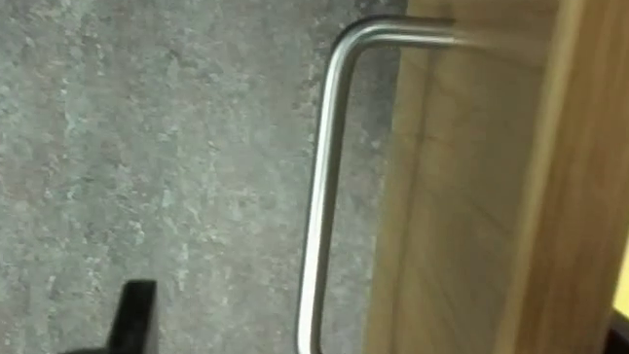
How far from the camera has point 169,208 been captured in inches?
38.95

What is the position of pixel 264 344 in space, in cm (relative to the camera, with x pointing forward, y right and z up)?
(103.9, -7.4, -24.7)

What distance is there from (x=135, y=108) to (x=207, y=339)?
0.357m

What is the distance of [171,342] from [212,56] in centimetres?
42.6

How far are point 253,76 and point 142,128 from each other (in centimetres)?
16.8

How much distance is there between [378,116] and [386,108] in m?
0.014

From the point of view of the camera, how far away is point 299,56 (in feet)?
3.095

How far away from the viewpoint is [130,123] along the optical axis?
3.150 ft

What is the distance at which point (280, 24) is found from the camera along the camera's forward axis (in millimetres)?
934

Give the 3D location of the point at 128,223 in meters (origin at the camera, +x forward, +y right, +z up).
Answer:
(0.994, -0.266, -0.066)

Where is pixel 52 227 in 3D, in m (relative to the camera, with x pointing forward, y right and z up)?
(0.993, -0.380, -0.072)

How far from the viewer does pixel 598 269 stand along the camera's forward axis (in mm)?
134

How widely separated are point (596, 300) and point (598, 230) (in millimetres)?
13

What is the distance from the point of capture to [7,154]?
3.173 ft

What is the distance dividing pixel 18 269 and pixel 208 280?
0.945ft

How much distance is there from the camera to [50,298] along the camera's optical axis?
1019 millimetres

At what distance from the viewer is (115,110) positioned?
37.62 inches

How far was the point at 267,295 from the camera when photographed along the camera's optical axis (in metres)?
1.021
